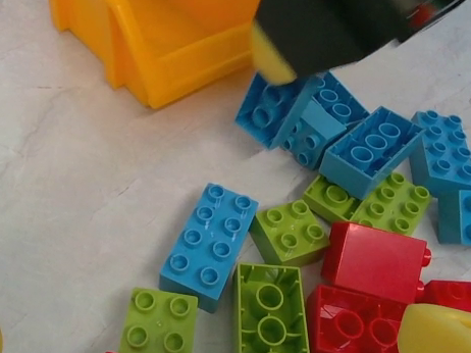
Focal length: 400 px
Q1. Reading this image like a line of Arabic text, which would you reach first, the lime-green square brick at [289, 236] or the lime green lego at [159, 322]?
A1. the lime-green square brick

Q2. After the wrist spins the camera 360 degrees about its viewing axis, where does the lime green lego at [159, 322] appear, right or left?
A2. left

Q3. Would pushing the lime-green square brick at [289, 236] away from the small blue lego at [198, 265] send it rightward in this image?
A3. yes

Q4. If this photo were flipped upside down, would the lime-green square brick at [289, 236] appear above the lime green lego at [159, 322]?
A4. no

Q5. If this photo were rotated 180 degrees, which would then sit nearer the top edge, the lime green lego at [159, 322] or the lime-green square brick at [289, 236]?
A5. the lime green lego

